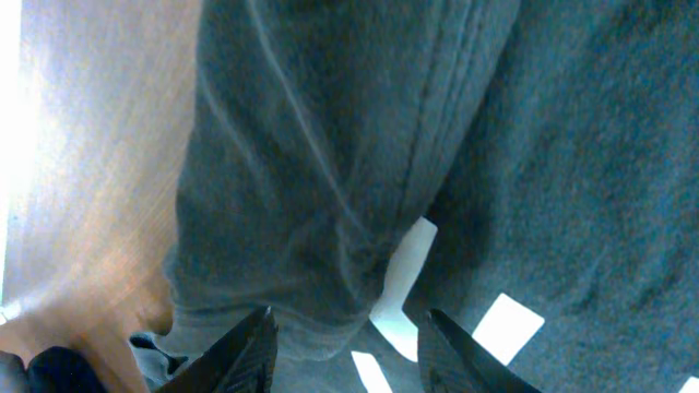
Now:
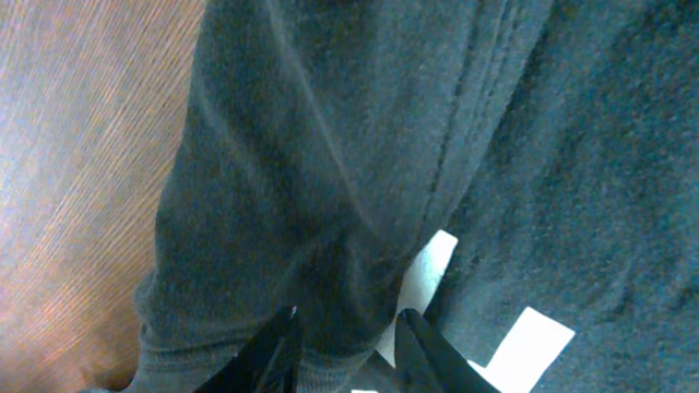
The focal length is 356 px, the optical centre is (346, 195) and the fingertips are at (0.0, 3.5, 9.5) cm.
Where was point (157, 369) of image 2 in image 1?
[186, 323]
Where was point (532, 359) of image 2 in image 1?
[507, 340]
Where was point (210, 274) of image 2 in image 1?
[221, 249]
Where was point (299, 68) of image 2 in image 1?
[278, 70]
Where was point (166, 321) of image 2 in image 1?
[188, 286]
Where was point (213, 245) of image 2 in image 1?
[223, 223]
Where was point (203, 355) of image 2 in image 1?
[221, 315]
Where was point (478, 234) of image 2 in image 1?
[455, 224]
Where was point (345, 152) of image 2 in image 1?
[322, 149]
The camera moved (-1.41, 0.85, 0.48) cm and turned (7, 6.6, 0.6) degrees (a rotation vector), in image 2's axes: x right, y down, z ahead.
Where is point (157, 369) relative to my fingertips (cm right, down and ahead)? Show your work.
In image 1: (186, 323)
Lens distortion: small
Corrected for the turn = (186, 323) rotated by (-7, -6.6, -0.6) degrees = (124, 387)
Parallax in x = 124 - 157 = -33 px
Pixels from centre = 124 - 346 = -222 px
Depth = (focal length × move right - pixels from centre × move ahead) / parallax = (356 × (-1.41) - (-222) × 0.48) / (-33) = (-501.96 - (-106.56)) / (-33) = -395.4 / (-33) = 12.0 cm
Right of the camera = (x - centre x) × depth / focal length = (157 - 346) × 12.0 / 356 = -6.4 cm
Down from the camera = (y - centre y) × depth / focal length = (369 - 195) × 12.0 / 356 = 5.9 cm
From the fingertips = (right, down, depth) - fingertips = (-6.4, 5.9, 12.0) - (0.0, 3.5, 9.5) = (-6.4, 2.4, 2.5) cm
Between the fingers? no
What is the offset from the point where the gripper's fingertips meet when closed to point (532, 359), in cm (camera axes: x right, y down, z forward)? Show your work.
In image 1: (507, 340)
Lens distortion: small
Corrected for the turn = (507, 340) rotated by (-7, -6.6, -0.6) degrees = (469, 384)
Parallax in x = 469 - 532 = -63 px
Pixels from centre = 469 - 346 = 123 px
Depth = (focal length × move right - pixels from centre × move ahead) / parallax = (356 × (-1.41) - 123 × 0.48) / (-63) = (-501.96 - 59.04) / (-63) = -561 / (-63) = 8.9 cm
Right of the camera = (x - centre x) × depth / focal length = (532 - 346) × 8.9 / 356 = 4.7 cm
Down from the camera = (y - centre y) × depth / focal length = (359 - 195) × 8.9 / 356 = 4.1 cm
From the fingertips = (right, down, depth) - fingertips = (4.7, 4.1, 8.9) - (0.0, 3.5, 9.5) = (4.7, 0.6, -0.6) cm
Between the fingers? maybe
